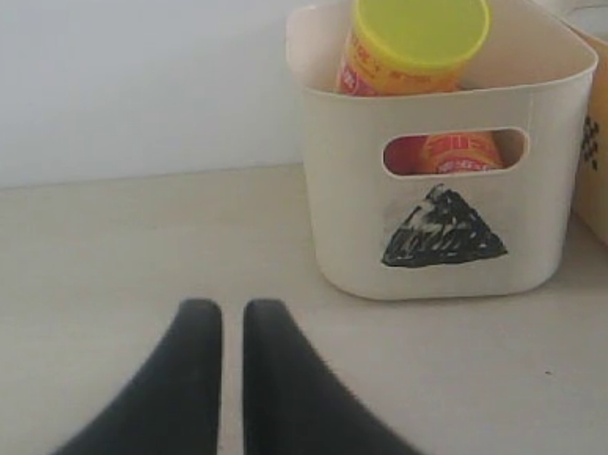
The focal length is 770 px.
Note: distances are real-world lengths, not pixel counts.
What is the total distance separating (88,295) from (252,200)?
16.4 cm

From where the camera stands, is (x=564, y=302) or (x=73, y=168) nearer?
(x=564, y=302)

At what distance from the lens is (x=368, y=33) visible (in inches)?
15.91

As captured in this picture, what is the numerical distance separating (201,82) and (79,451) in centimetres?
59.1

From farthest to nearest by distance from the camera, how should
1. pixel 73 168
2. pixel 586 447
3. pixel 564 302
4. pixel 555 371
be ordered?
1. pixel 73 168
2. pixel 564 302
3. pixel 555 371
4. pixel 586 447

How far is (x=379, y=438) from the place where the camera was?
79 millimetres

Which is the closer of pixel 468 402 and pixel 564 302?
pixel 468 402

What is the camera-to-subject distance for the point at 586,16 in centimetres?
61.5

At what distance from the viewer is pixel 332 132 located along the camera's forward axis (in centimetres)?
42.8

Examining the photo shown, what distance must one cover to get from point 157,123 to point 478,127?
0.32 metres

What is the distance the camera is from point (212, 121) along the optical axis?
65.9 centimetres

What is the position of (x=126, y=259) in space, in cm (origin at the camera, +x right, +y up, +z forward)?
(-13.0, -2.4, 55.9)

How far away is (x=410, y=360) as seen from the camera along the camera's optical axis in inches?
17.49

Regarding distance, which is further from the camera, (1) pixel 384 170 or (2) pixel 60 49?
(2) pixel 60 49

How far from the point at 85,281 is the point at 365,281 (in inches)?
7.75

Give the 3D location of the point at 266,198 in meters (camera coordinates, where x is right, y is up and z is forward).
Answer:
(-0.031, 0.024, 0.628)

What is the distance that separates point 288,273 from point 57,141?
0.26 m

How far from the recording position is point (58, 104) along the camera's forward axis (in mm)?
640

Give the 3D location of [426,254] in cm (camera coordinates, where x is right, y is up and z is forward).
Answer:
(7.2, -1.6, 46.9)

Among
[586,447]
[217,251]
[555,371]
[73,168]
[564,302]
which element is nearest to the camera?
[586,447]

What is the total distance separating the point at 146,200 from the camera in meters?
0.64

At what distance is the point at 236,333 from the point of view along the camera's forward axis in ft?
0.37

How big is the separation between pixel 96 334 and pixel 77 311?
3.2 cm
